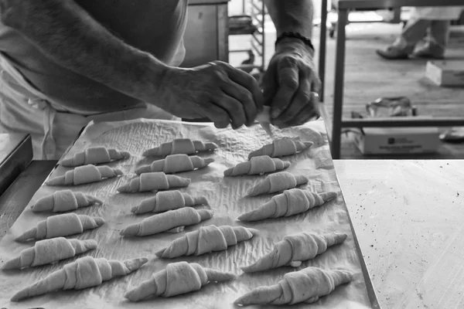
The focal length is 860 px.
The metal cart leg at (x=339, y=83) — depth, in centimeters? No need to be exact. about 357 cm
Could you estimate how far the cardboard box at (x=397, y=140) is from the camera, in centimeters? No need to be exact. about 393 cm
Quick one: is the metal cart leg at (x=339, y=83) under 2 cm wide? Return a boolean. false
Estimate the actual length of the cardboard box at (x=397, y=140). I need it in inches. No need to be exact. about 15 in
